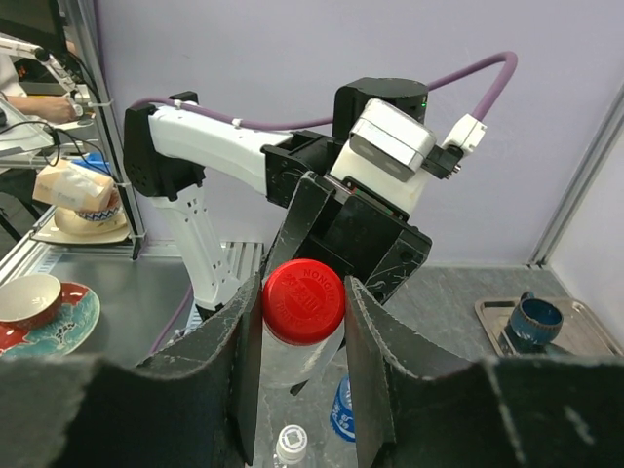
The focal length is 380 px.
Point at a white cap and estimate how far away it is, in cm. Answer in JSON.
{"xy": [291, 446], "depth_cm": 38.1}
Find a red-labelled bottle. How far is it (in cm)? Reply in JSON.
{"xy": [304, 292], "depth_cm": 13.6}
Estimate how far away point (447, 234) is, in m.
0.952
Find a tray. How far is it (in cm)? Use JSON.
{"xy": [583, 336], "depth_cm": 76.7}
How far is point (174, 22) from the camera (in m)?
0.657
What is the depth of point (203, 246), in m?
0.560
